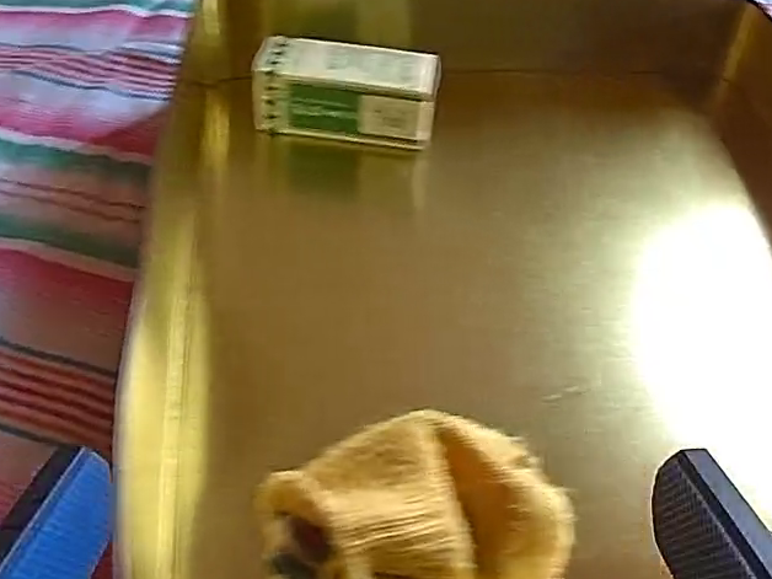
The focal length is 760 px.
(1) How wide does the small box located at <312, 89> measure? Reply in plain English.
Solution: The real width of the small box located at <312, 89> is roughly 0.041 meters.
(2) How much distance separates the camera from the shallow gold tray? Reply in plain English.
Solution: In this image, the depth of the shallow gold tray is roughly 0.280 meters.
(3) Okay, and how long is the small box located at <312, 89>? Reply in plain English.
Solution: A ruler laid along the small box located at <312, 89> would read about 0.073 meters.
